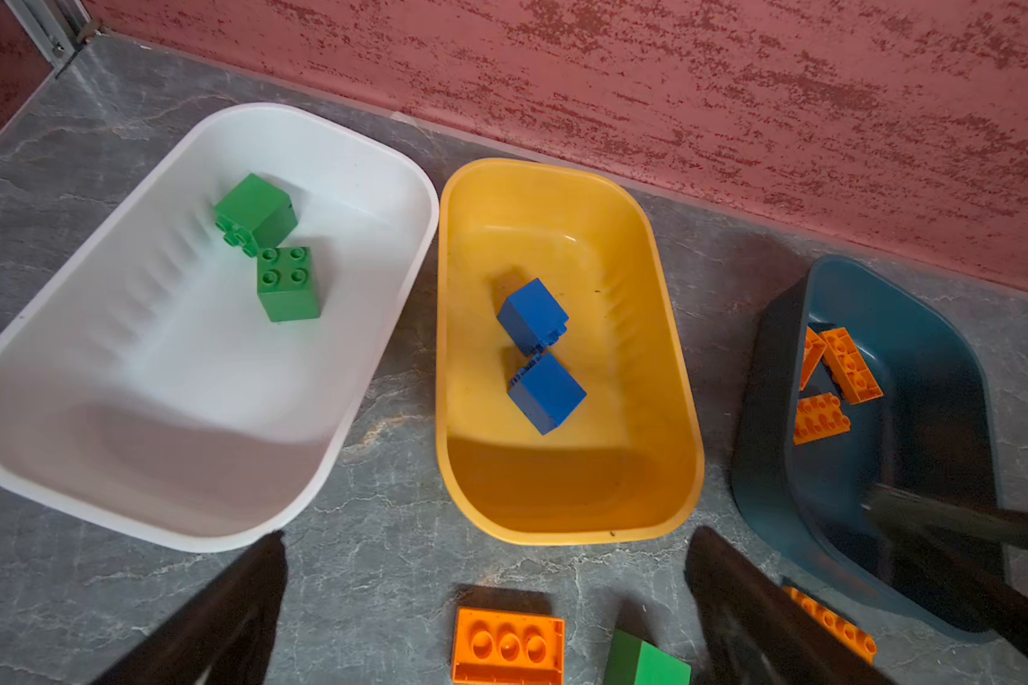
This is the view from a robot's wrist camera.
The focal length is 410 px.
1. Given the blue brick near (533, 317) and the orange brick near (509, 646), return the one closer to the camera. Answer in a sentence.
The orange brick is nearer.
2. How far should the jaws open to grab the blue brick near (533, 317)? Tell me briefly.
Something like 42 millimetres.
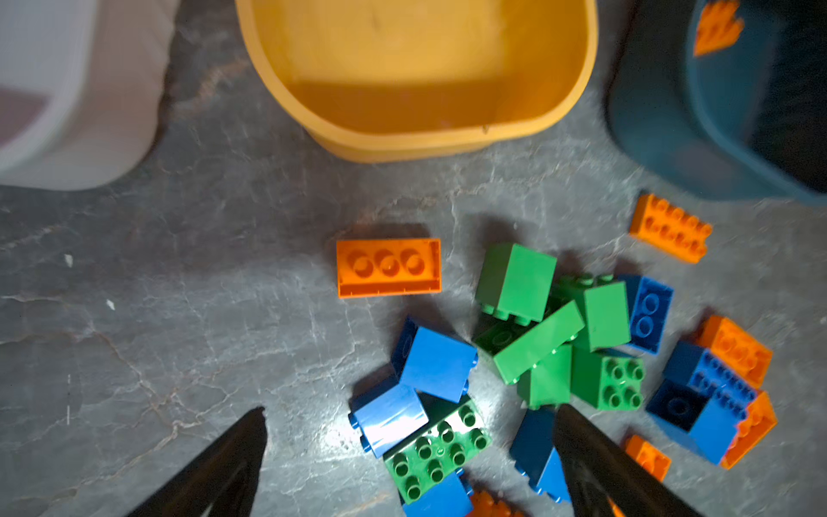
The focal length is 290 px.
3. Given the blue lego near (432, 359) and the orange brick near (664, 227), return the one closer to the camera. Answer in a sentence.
The blue lego is nearer.
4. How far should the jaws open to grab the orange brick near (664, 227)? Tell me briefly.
Something like 33 millimetres.
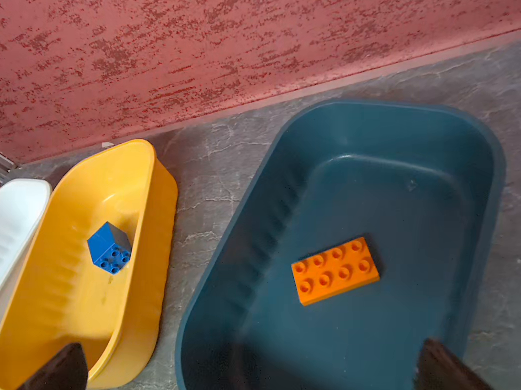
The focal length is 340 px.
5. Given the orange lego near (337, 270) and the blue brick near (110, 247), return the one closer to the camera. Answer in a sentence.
The orange lego is nearer.
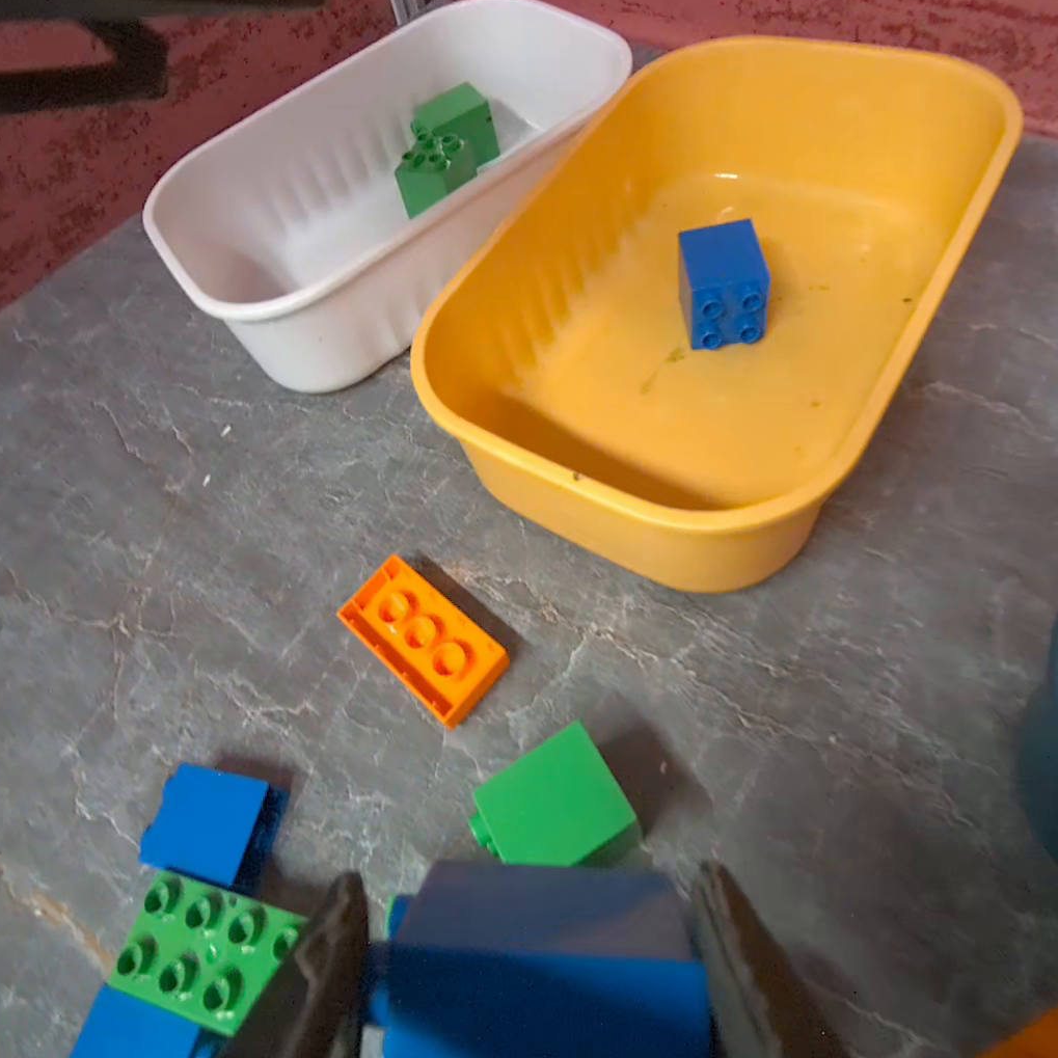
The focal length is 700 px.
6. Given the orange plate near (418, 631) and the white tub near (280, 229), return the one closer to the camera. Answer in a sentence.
The orange plate is nearer.
